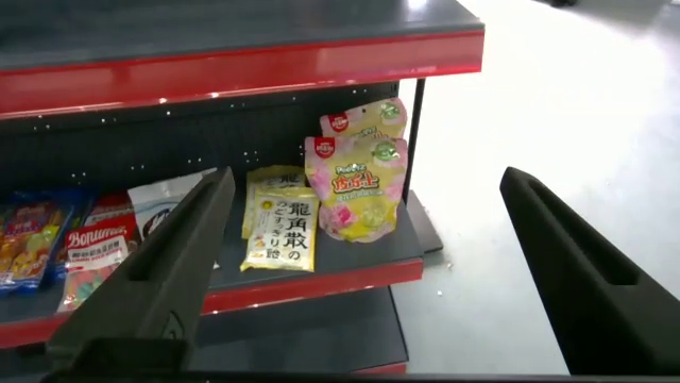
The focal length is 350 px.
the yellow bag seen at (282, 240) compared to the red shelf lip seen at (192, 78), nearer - the red shelf lip
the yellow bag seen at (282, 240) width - 11.6 centimetres
